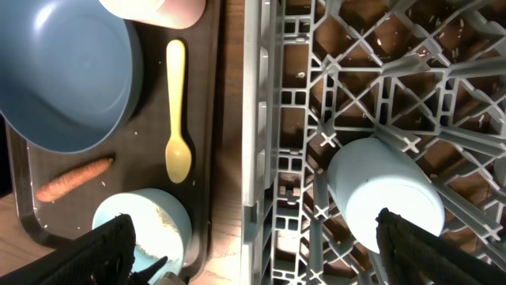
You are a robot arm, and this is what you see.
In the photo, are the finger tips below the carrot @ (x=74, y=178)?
Yes.

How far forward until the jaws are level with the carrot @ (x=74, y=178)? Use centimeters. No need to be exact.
20 centimeters.

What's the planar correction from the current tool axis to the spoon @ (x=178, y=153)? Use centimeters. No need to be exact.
Left: 9 centimeters; down: 7 centimeters.

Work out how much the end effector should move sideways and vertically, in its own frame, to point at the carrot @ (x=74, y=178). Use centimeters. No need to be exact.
Left: 23 centimeters; down: 11 centimeters.

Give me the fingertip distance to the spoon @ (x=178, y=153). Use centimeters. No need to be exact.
22 centimeters.

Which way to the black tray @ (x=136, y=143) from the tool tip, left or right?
Left.

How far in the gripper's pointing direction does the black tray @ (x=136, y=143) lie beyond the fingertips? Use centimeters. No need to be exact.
22 centimeters.

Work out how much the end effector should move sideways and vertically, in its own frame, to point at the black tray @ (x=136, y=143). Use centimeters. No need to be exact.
Left: 14 centimeters; down: 6 centimeters.

